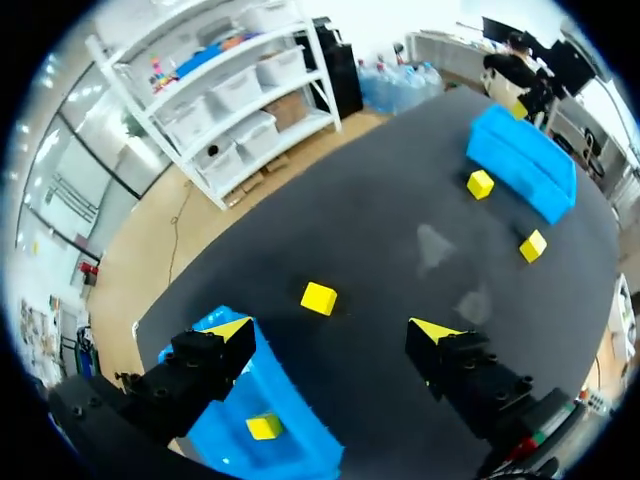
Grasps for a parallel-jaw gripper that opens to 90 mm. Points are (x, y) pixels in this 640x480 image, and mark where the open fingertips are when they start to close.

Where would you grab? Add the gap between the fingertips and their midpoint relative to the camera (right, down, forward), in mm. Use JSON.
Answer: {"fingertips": [[303, 294], [341, 308]], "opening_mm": 52, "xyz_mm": [-10, 70, 253]}

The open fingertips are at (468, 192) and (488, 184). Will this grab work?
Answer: Yes

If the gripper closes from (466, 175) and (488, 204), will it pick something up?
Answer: Yes

